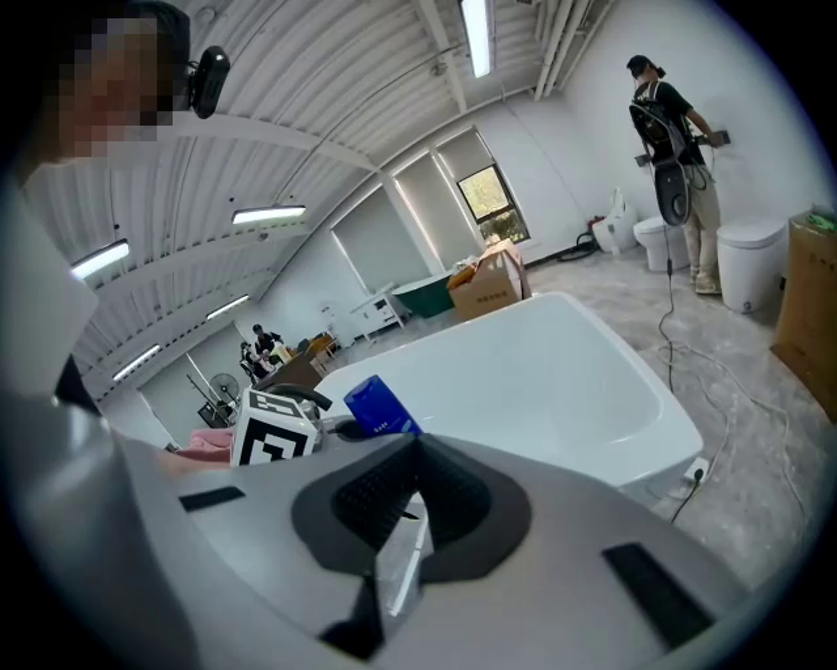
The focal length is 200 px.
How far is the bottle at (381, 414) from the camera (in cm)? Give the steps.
Actual size: about 5.4 cm
Edges: (363, 429), (399, 401)
Size in the image = sqrt((399 - 363)^2 + (429 - 401)^2) = 46 px
Distance from the camera = focal length * actual size / size in the image = 200 * 5.4 / 46 = 23.5 cm
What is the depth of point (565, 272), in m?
2.18
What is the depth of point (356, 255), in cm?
396.6
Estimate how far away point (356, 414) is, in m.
0.21
